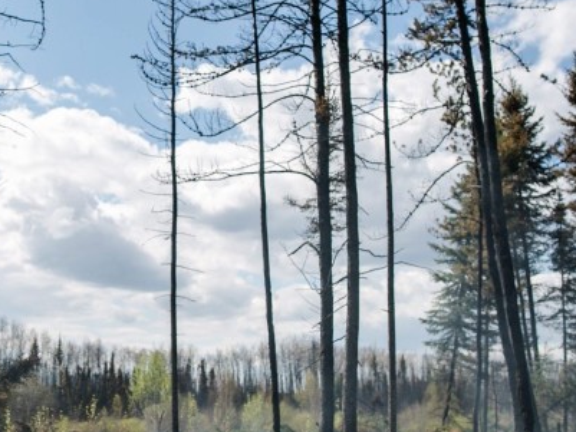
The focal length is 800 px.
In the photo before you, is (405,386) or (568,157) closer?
(568,157)

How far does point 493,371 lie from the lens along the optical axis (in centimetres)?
3901

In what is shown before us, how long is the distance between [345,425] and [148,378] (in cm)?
3052

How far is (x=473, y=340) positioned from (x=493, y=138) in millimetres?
23876

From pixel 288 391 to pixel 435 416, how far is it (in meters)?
42.0

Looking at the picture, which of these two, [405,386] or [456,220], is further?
[405,386]

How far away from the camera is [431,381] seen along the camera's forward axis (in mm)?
51116

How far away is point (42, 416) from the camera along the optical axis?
30.4 m

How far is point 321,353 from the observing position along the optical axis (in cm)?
1548

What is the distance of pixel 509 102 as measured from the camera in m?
27.1

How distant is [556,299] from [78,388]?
28695 mm

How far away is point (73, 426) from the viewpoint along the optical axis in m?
34.6

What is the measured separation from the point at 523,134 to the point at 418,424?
1399 cm

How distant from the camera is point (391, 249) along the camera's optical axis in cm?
1834

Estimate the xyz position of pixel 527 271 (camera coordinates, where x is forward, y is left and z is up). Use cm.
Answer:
(3175, -866, -205)

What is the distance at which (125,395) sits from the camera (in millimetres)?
49445

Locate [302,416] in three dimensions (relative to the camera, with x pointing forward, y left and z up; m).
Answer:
(42.87, -0.58, -10.46)

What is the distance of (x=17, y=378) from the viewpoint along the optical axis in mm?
25507

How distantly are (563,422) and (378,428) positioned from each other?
29.1ft

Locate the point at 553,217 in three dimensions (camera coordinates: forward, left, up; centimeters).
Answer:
(3159, -953, -2)
